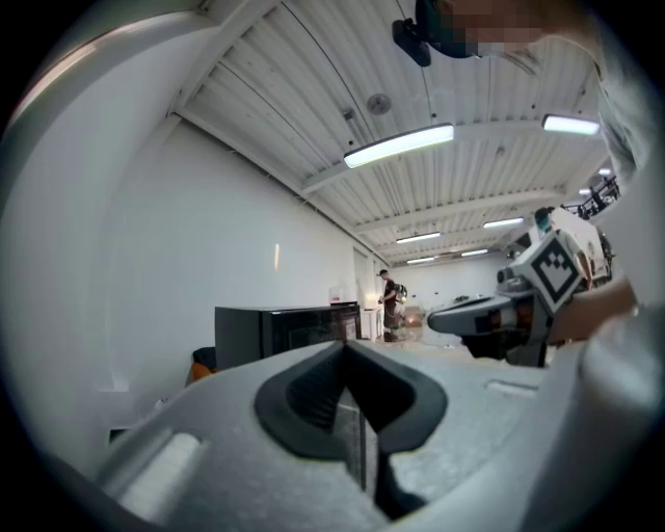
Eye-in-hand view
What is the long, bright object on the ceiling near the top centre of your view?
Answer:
A ceiling light
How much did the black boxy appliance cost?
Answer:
I can't tell its price from the photo.
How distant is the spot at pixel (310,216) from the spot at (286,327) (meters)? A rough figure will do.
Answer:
2.7
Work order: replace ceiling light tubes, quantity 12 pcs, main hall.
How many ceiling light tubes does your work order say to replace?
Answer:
The work order says to replace 12 pcs.
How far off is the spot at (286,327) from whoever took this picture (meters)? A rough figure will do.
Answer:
0.3
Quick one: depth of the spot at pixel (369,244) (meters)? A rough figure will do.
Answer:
4.6
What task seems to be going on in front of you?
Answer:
Someone demonstrating with a hand-held gripper
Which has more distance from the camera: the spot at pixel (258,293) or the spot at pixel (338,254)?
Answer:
spot at pixel (338,254)
